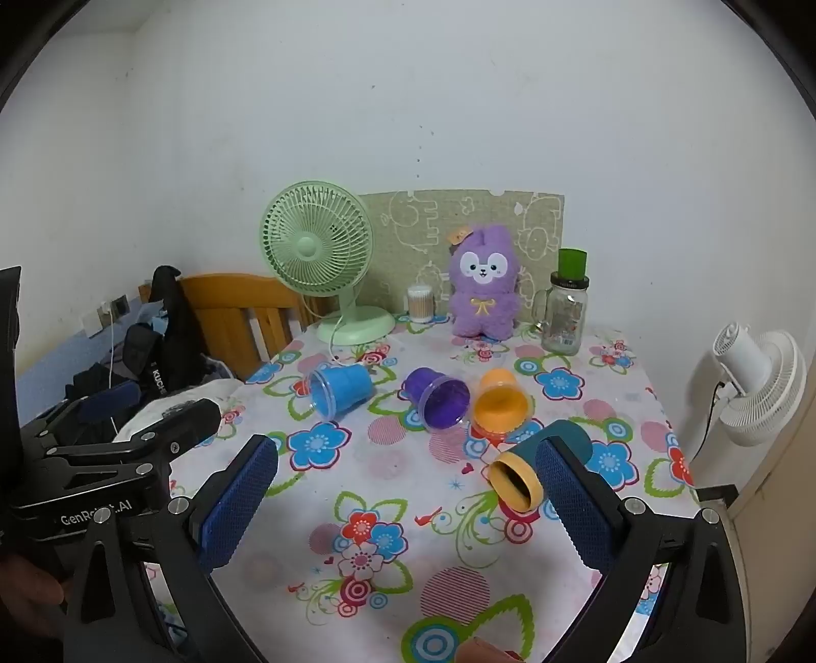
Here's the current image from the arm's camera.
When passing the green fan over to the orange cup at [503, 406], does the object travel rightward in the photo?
Yes.
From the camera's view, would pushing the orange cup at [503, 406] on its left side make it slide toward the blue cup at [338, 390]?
No.
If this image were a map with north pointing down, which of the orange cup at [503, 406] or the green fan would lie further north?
The orange cup.
